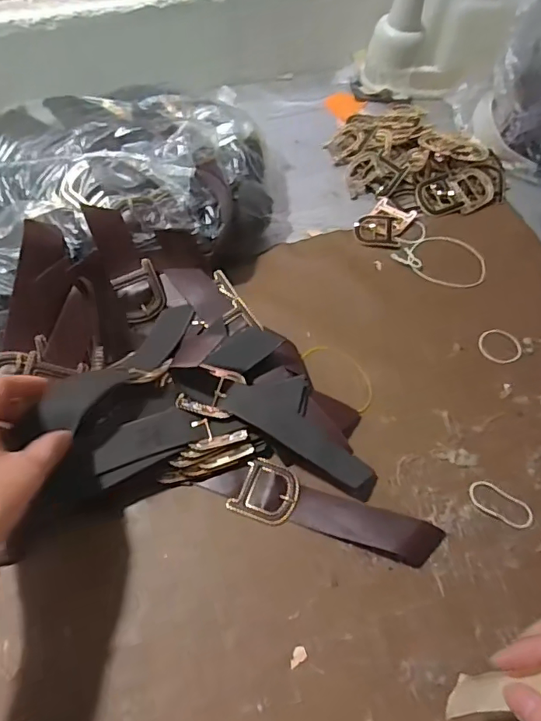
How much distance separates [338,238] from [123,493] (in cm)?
35.4

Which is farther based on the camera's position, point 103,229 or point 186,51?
point 186,51

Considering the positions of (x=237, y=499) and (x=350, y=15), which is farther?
(x=350, y=15)

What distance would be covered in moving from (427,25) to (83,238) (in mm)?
557

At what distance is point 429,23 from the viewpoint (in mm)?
677

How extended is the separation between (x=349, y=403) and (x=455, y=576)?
161 millimetres

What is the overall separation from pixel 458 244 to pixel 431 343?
13.5 centimetres

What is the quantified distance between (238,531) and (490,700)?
193 millimetres

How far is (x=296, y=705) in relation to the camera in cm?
33.6

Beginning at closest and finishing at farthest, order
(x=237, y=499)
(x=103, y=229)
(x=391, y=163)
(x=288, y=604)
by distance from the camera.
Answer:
(x=288, y=604) < (x=237, y=499) < (x=103, y=229) < (x=391, y=163)

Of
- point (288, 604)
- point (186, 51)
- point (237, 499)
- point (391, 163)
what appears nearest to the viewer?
point (288, 604)

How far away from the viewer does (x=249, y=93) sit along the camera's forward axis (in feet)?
2.341

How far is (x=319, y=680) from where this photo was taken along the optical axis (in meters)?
0.343

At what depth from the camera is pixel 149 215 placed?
0.459 m

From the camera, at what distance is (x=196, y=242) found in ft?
1.573

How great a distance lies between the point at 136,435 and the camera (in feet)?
1.299

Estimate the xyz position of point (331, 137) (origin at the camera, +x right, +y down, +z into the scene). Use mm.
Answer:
(79, -290, 662)

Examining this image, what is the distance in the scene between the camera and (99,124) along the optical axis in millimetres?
482

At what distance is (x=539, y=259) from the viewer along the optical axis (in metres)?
0.561

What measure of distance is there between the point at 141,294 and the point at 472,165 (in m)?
0.427

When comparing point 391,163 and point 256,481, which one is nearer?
point 256,481

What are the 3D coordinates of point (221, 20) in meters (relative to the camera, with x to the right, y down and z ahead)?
(-0.064, -0.445, 0.666)

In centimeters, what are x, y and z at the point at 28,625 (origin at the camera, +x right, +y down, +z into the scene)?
(-16.8, 18.4, 35.4)
